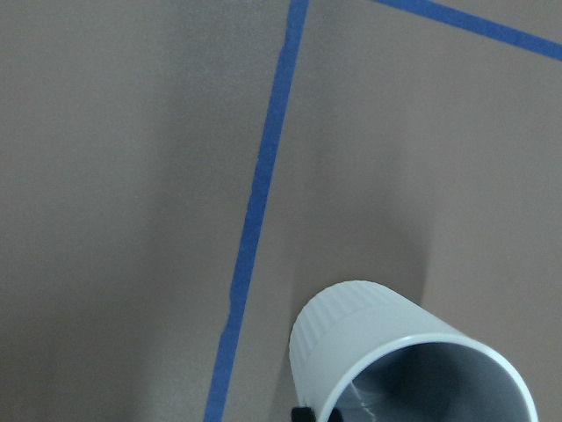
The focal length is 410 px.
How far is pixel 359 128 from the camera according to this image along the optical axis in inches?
9.11

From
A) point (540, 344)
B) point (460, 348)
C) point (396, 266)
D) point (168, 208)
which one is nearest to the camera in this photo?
point (460, 348)

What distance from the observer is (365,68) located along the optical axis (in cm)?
23.1

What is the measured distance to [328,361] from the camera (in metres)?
0.165

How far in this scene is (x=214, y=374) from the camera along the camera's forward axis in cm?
22.2

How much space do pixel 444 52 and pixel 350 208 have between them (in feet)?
0.355

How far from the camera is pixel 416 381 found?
220mm

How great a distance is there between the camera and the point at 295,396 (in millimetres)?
231

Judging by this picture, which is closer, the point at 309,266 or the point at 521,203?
the point at 309,266

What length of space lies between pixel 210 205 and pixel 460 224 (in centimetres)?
14.9

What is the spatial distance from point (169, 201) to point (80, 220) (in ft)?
0.147

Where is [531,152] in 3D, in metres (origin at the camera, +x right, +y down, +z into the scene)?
(0.155, -0.036, 0.252)

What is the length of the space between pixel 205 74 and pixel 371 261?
5.46 inches

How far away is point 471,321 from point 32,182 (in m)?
0.259

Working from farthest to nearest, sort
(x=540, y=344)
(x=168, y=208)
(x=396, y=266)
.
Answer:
(x=540, y=344) > (x=396, y=266) > (x=168, y=208)

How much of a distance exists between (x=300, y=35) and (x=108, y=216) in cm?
14.1

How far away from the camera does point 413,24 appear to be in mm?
235

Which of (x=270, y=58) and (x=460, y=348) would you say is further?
(x=270, y=58)

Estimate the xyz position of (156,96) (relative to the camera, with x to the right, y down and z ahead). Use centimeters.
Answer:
(-6.5, -5.9, 21.1)

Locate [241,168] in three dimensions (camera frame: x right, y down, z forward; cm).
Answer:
(-2.2, -2.2, 22.0)

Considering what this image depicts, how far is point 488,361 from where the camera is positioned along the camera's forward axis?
17.4 centimetres

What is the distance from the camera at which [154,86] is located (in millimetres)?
211

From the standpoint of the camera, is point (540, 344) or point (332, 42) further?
point (540, 344)
